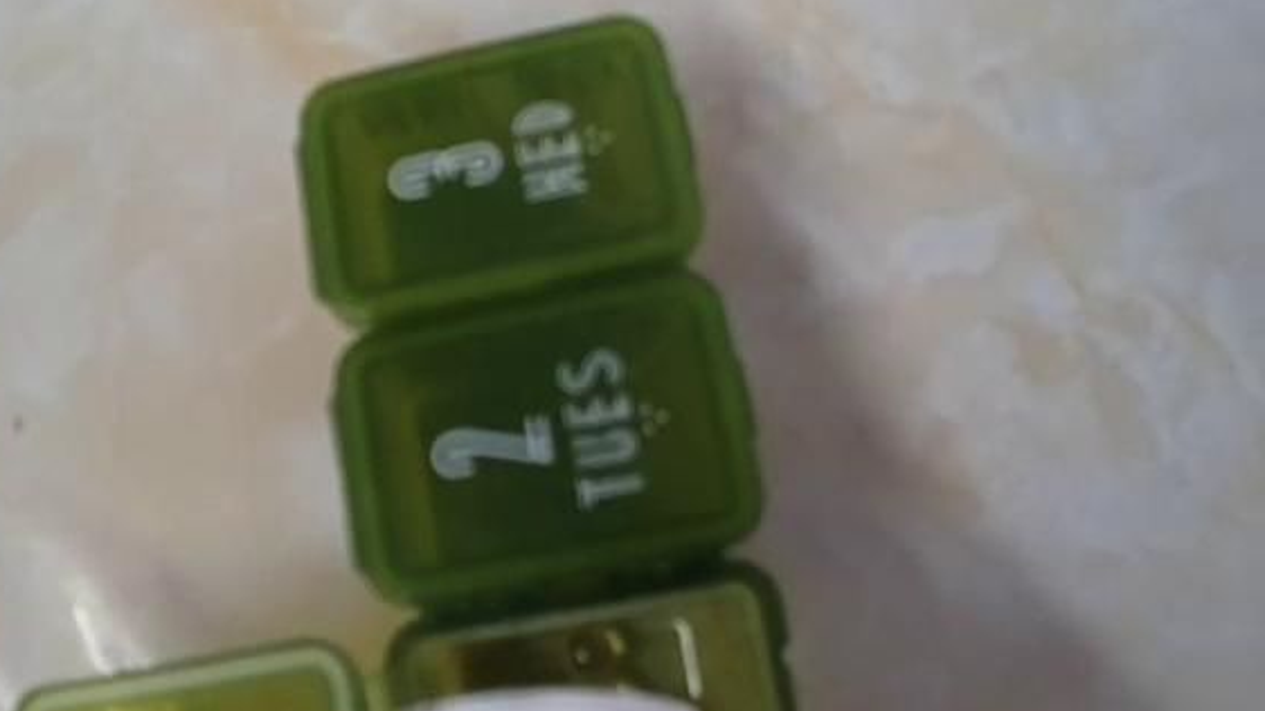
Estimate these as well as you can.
The span of the green pill box located at 512,167 along its longest direction is 1.6 inches.
The actual distance between the green pill box located at 512,167 and the green pill organizer located at 548,428 is close to 1.1 inches.
